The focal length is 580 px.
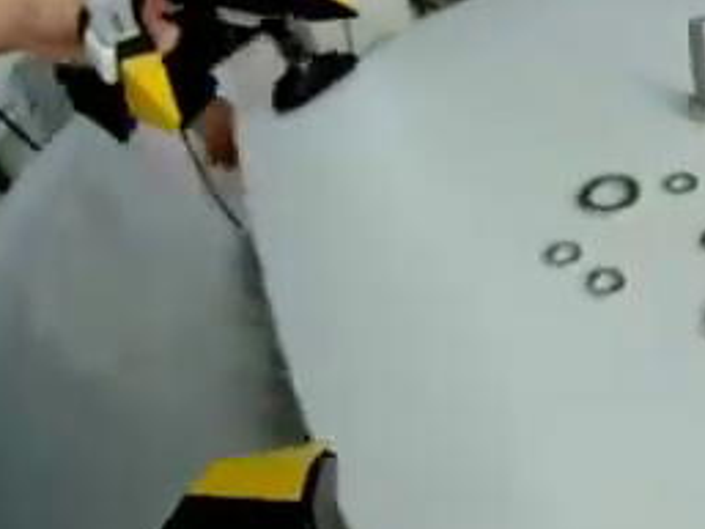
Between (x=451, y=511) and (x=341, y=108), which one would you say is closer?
(x=451, y=511)

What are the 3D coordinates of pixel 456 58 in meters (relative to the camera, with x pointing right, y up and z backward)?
(0.099, 0.209, -0.562)

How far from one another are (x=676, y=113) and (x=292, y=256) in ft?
0.925

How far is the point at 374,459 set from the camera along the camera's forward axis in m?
0.252

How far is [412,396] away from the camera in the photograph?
0.268m

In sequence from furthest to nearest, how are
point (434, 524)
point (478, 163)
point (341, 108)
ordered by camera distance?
point (341, 108), point (478, 163), point (434, 524)

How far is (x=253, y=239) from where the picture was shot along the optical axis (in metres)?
0.460

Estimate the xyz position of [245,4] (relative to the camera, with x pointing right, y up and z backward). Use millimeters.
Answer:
(-79, 158, -343)

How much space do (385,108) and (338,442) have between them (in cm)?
35.7

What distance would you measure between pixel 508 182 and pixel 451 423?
176 mm

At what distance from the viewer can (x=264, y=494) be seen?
99 mm

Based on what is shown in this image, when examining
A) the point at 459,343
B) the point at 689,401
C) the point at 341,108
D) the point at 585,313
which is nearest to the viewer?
the point at 689,401

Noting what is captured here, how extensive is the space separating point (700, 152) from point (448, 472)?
0.766 feet

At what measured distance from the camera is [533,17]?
57.0cm

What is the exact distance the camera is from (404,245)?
35.9 centimetres

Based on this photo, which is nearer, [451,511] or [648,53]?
[451,511]

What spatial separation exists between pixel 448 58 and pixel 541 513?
485 mm

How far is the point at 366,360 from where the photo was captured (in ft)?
0.986

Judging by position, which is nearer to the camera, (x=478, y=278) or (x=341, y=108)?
(x=478, y=278)

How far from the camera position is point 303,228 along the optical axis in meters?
0.433

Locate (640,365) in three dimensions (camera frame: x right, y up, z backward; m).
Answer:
(0.116, -0.045, -0.217)

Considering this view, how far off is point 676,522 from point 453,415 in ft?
0.351

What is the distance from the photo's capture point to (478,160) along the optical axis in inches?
15.49
